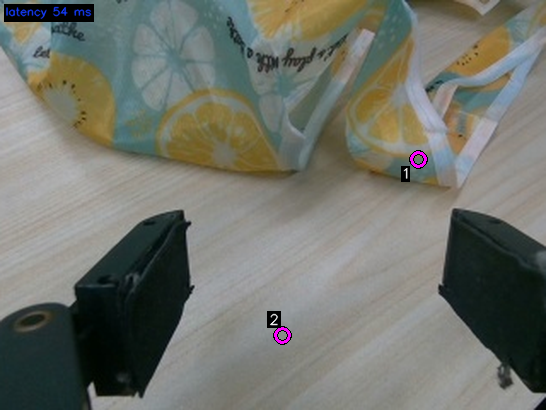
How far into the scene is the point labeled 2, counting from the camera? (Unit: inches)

~4.9 in.

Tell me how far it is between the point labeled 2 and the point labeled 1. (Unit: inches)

~3.2 in.

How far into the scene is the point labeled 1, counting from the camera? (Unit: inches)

~5.4 in.

